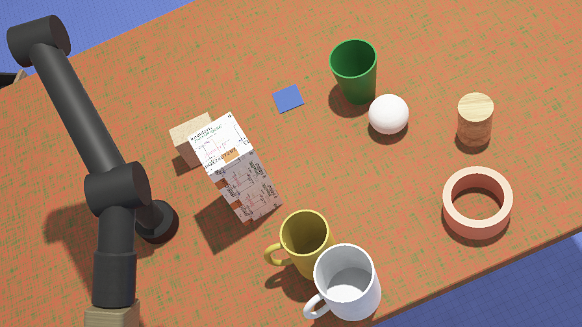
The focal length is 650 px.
<question>Along the camera's depth axis, how much farther is the point at column 581, row 238 than the mug near column 345, row 283? No need to be exact. Write numbers in words.</question>
<answer>eighty-four centimetres</answer>
<question>What distance is the cup near column 354, row 65 from the camera at? No need to be exact. Write numbers in words.</question>
<answer>one hundred thirteen centimetres</answer>
<question>Looking at this photo, what's the depth of the box near column 235, row 169? No need to be exact. Write numbers in words.</question>
<answer>ninety-three centimetres</answer>
<question>If I'm looking through this camera, how far away is the point at column 398, row 121? No need to be exact. Write numbers in words.</question>
<answer>one hundred four centimetres</answer>
<question>How far away does the point at column 349, row 281 sit from the point where this was shot? No need to be exact. Write numbers in words.</question>
<answer>ninety-nine centimetres</answer>
<question>The point at column 106, row 80 — depth? No need to be exact. Write numbers in words.</question>
<answer>one hundred twenty-nine centimetres</answer>
<question>Can you tell me which is farther away, the point at column 502, row 251 or the point at column 115, row 259?</question>
<answer>the point at column 502, row 251</answer>
<question>How far is the point at column 242, row 143 from me, looking through this camera? No need to be exact. Write numbers in words.</question>
<answer>ninety-two centimetres</answer>
